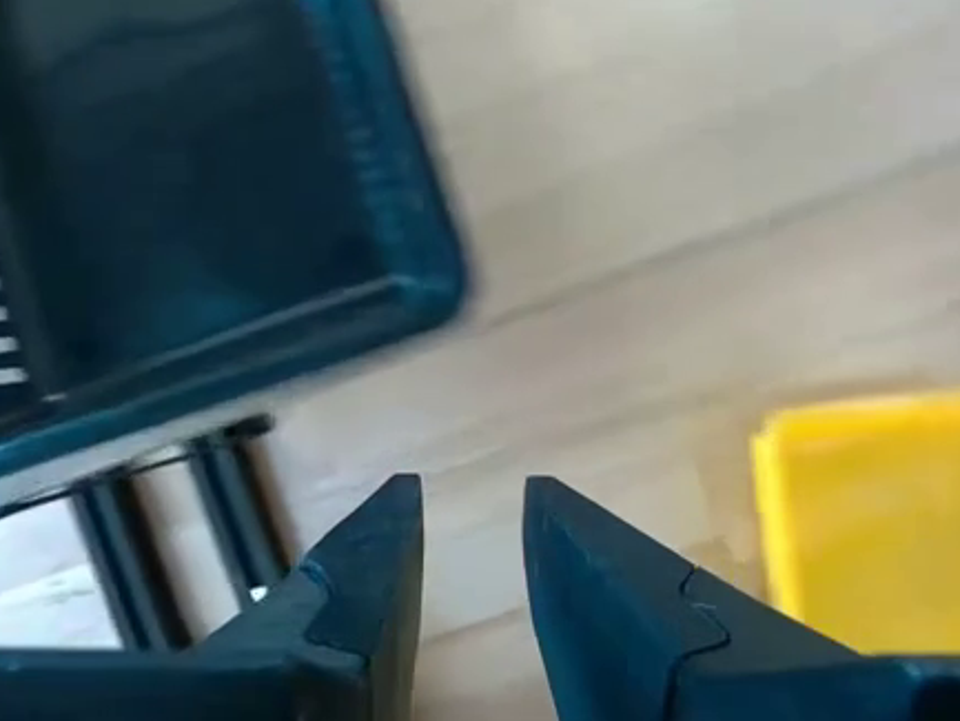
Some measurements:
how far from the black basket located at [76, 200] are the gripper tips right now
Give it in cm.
It's 27.2cm.
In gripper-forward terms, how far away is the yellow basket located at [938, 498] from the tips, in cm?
14.9cm in the pointing direction.
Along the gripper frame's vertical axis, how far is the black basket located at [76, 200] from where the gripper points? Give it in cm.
You'd move 2.5cm up.
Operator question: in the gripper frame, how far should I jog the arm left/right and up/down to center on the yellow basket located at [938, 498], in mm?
Move 191mm right and 80mm down.
